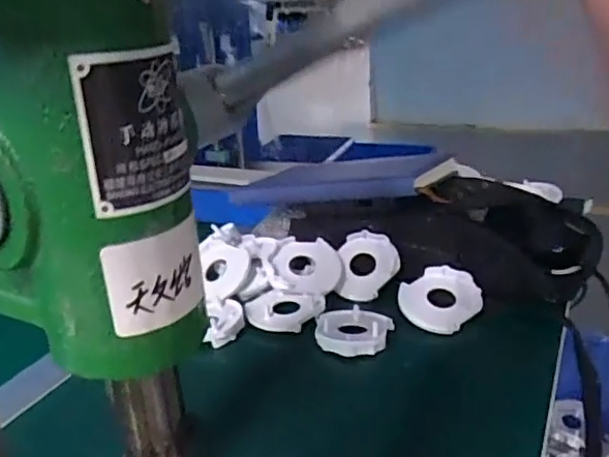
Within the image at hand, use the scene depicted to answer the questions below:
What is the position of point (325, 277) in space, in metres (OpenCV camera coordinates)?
(0.019, 0.047, 0.568)

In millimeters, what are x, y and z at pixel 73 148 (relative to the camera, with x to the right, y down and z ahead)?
(-49, -17, 131)

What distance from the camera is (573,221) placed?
0.598 m

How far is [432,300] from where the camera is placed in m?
0.532

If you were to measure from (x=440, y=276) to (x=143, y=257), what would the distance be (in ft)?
1.415

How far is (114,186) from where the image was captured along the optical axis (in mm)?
136

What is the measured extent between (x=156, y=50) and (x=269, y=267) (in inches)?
17.18

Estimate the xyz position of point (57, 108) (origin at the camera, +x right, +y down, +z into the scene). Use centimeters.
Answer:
(-5.1, -2.5, 12.8)

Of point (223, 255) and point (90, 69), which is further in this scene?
point (223, 255)

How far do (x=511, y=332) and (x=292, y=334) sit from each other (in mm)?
185

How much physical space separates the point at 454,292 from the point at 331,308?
111 millimetres

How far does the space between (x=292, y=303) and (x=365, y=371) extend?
0.101m

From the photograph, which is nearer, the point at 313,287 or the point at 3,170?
the point at 3,170

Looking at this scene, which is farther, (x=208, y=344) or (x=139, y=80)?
(x=208, y=344)

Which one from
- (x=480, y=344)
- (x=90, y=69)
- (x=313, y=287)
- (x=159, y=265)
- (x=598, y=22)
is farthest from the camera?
(x=313, y=287)

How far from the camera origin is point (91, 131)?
0.429 feet

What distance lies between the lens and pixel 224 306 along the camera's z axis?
21.25 inches

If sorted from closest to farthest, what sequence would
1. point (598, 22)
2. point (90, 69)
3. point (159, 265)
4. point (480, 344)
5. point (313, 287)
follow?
1. point (90, 69)
2. point (159, 265)
3. point (598, 22)
4. point (480, 344)
5. point (313, 287)

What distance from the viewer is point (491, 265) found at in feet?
1.899

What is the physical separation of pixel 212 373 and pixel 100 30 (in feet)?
1.299

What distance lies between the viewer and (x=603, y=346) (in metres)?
0.785

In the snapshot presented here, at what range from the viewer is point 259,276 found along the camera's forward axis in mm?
565

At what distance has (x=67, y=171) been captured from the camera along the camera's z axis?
0.435ft
